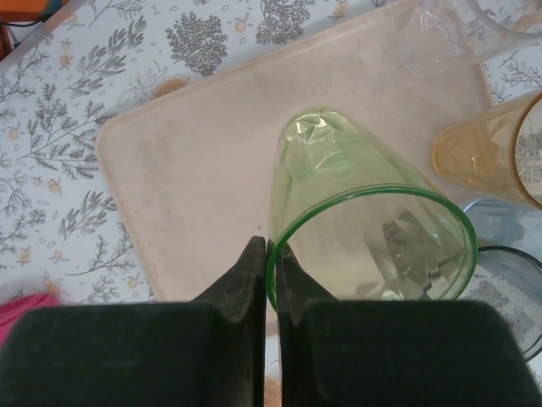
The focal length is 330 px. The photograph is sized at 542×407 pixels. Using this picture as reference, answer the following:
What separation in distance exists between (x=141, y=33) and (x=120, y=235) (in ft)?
0.687

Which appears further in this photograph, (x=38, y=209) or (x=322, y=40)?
(x=38, y=209)

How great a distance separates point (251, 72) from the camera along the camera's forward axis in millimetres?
327

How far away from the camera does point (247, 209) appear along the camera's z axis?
34.5 cm

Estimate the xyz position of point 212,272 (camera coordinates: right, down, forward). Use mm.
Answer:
(-59, 73, 355)

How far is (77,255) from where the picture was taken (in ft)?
1.196

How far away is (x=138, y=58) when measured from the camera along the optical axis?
13.10 inches

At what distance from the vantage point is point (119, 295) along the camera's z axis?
36.8 cm

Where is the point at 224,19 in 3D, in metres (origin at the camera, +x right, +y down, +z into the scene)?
(-0.042, -0.181, 0.324)

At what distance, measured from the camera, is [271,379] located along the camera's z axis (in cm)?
37.2

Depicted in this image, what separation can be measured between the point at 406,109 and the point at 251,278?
0.290 meters

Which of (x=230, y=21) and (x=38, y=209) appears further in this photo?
(x=38, y=209)

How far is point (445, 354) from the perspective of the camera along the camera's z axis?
3.0 centimetres

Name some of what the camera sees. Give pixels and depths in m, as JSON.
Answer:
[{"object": "tray", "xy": [196, 170], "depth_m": 0.343}]

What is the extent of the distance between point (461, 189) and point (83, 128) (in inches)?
15.45

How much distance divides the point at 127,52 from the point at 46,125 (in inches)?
4.58

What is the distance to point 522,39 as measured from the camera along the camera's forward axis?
0.185 m

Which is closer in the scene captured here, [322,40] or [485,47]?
[485,47]
